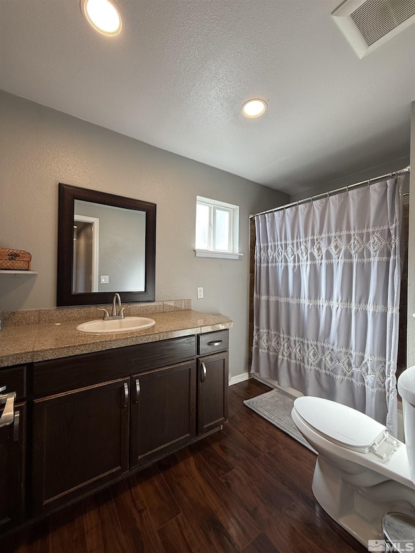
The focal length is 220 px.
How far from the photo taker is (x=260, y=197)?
276 cm

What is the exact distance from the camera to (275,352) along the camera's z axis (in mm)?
2395

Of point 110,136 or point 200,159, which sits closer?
point 110,136

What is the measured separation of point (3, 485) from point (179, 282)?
62.2 inches

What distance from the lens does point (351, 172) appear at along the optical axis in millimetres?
2355

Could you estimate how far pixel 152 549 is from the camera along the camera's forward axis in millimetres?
984

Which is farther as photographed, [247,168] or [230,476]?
[247,168]

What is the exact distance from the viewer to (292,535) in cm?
105

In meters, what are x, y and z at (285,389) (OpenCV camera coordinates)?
(0.84, 1.22, 2.34)

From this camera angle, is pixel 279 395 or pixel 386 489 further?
pixel 279 395

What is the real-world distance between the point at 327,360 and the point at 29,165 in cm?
276

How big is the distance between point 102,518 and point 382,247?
2.40m

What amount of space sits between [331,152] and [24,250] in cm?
261

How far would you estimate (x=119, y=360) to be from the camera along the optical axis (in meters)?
1.23

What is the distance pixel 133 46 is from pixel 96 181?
2.90 ft

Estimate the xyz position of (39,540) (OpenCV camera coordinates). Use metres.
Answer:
(-0.78, 1.23, 1.01)

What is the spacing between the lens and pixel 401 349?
175cm

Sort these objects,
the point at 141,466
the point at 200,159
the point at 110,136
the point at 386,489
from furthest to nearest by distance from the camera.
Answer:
the point at 200,159
the point at 110,136
the point at 141,466
the point at 386,489

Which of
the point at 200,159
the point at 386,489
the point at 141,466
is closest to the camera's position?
the point at 386,489

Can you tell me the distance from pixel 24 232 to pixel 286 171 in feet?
8.01

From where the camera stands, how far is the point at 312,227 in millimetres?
2070

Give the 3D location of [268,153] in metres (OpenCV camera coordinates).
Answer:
(0.58, -1.16, 2.05)

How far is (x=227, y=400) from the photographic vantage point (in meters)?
1.74
